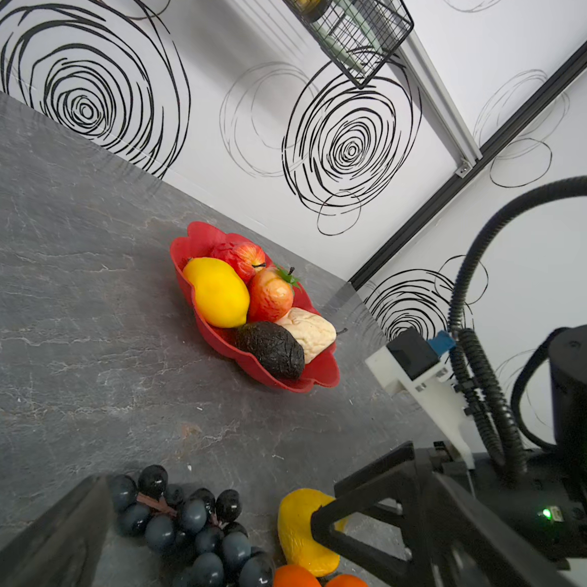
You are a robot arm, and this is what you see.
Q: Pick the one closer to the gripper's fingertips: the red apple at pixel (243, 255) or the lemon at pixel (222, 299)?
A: the lemon
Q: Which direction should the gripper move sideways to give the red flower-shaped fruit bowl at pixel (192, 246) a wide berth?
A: right
